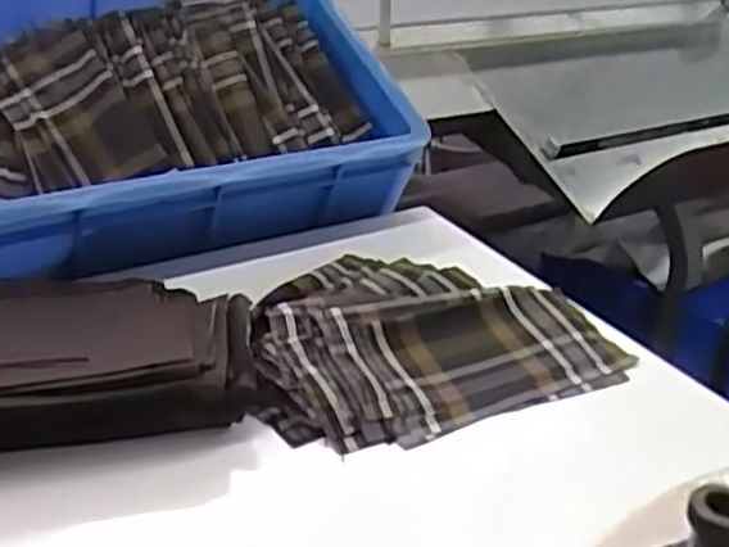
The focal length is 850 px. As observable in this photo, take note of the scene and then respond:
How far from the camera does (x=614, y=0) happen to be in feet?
4.68

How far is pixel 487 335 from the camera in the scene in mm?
589

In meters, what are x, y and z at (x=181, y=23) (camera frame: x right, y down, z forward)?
(-0.167, -0.228, 0.778)

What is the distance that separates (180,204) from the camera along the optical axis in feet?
2.22

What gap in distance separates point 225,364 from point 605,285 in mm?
1002

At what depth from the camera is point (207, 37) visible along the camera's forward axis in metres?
0.79

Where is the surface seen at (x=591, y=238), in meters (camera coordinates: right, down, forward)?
(0.399, -0.062, 1.495)

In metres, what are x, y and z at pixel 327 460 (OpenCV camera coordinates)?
(-0.021, 0.110, 0.501)

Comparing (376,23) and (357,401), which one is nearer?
(357,401)

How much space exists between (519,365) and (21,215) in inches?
14.26

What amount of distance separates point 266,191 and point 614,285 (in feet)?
2.74

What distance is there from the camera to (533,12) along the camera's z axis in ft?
4.42

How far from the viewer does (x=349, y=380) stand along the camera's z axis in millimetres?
528

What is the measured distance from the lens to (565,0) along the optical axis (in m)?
1.37

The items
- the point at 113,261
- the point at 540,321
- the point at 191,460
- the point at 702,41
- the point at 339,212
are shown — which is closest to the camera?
the point at 191,460

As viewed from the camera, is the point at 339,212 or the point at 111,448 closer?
the point at 111,448

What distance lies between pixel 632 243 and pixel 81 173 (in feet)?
3.32

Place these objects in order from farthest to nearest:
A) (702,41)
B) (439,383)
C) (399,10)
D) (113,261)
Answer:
(702,41)
(399,10)
(113,261)
(439,383)

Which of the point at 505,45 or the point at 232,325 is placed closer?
the point at 232,325

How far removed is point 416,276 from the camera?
0.65 m

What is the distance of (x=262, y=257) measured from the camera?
2.381 ft

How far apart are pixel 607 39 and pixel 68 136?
96.1cm

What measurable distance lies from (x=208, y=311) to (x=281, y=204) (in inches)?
6.73
